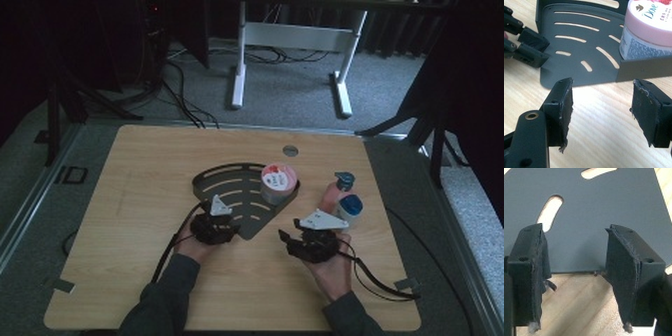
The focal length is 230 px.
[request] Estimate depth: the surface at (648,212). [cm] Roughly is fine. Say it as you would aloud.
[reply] Thirteen centimetres.
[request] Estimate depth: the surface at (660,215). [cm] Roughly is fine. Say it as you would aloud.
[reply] Thirteen centimetres.
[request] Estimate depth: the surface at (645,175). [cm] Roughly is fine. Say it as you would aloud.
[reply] Fourteen centimetres.
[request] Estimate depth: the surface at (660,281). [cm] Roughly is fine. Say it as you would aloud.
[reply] Seven centimetres.
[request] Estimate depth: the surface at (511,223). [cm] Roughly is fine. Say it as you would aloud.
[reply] Eleven centimetres.
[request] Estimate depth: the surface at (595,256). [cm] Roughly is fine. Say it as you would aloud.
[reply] Eleven centimetres.
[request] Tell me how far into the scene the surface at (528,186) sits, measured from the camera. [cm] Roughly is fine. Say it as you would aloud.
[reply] Thirteen centimetres.
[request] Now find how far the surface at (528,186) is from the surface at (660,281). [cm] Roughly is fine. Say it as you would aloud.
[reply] Nine centimetres.
